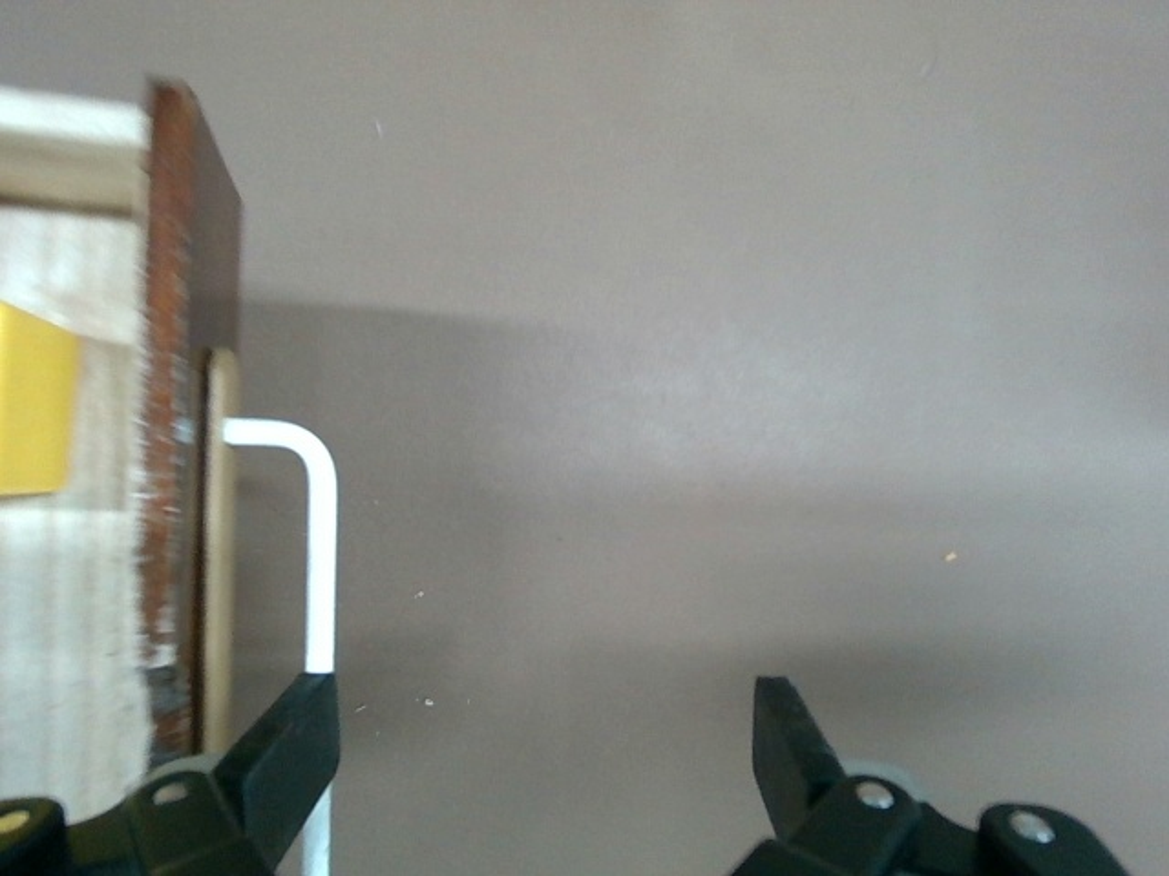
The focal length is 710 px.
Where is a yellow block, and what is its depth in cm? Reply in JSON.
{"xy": [39, 351], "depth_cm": 19.6}
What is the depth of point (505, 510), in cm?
37.0
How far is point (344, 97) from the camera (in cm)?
35.5
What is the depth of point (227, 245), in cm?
18.4
